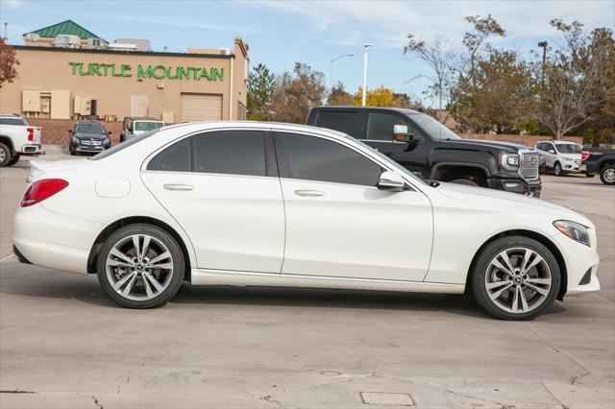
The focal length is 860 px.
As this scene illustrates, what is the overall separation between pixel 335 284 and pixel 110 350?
2188 mm

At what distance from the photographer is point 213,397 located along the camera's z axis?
5.15 m

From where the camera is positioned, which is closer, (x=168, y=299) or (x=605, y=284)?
(x=168, y=299)

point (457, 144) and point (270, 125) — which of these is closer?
point (270, 125)

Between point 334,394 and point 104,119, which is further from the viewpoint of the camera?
point 104,119

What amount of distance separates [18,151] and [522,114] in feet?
122

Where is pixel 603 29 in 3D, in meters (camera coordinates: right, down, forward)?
(18.27, -10.81, 53.12)

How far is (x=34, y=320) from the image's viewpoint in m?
7.05

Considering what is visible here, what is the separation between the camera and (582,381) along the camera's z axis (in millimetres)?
5820

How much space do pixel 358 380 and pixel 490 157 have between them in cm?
812

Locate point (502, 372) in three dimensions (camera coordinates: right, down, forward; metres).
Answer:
(1.34, 1.16, 5.94)

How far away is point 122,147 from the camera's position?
306 inches

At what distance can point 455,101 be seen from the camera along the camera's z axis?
5884cm

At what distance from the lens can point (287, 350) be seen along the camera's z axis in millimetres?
6289

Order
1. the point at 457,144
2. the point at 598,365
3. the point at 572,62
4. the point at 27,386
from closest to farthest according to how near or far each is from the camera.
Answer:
the point at 27,386 → the point at 598,365 → the point at 457,144 → the point at 572,62

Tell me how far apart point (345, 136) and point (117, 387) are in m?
3.48

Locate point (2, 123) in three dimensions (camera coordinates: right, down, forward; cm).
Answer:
(-1105, -294, 3120)

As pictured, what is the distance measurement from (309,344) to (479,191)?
2.47 metres

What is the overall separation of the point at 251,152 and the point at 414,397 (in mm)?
3171

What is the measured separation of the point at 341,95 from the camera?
7356cm

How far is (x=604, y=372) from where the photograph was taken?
6.11 m

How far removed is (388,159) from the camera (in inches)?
306

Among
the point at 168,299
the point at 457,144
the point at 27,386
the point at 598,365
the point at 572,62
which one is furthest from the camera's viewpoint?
the point at 572,62
